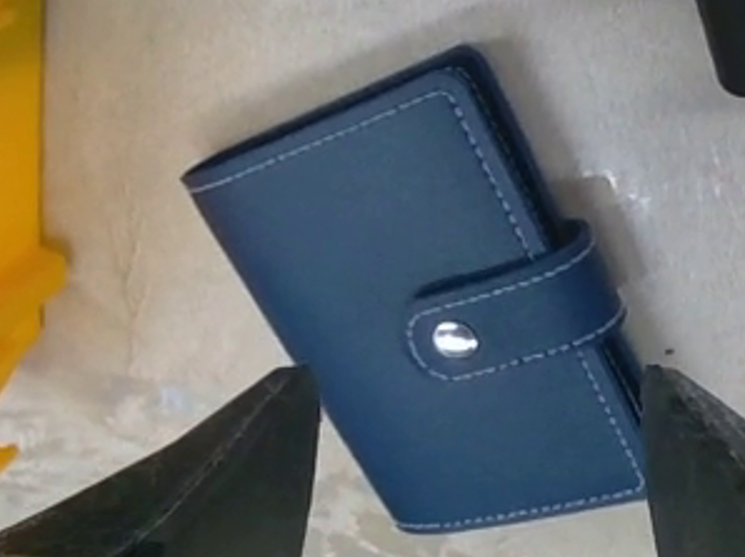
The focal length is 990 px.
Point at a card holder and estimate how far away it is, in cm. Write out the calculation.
Pixel: (391, 226)
Endpoints: (325, 107), (575, 511)
Apparent size = sqrt((575 - 325)^2 + (511 - 107)^2) = 475 px
Real size: about 10.5 cm
Distance = focal length * real size / apparent size = 990 * 10.5 / 475 = 21.9 cm
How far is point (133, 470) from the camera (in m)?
0.101
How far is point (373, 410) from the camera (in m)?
0.228
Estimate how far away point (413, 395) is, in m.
0.221
